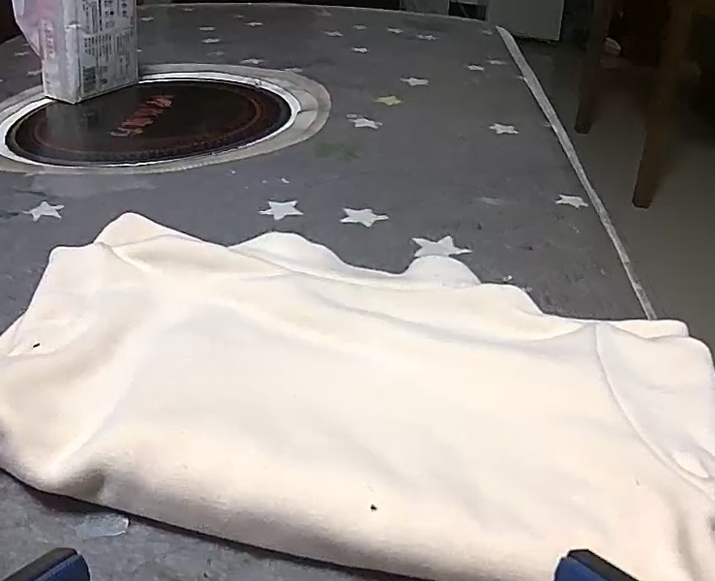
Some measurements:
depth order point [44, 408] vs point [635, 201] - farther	point [635, 201]
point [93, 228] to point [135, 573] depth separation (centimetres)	19.1
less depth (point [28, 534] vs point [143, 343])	point [28, 534]
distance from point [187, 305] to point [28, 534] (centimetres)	11.1
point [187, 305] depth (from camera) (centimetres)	27.9
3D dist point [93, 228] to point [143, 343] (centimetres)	15.5
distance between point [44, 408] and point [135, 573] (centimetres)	6.4
